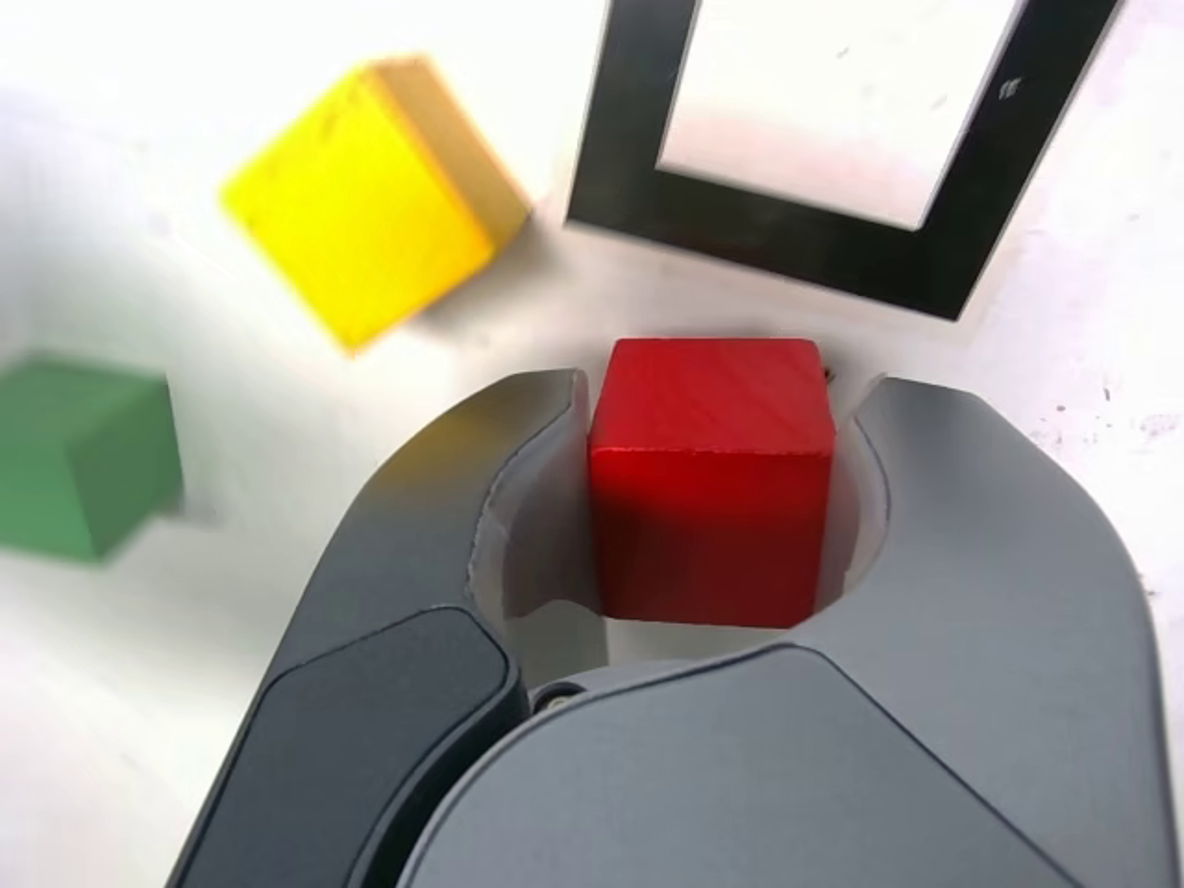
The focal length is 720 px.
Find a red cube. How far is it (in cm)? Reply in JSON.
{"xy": [711, 474], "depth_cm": 11.5}
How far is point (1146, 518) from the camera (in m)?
0.195
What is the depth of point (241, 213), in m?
0.138
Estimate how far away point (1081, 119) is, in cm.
15.0
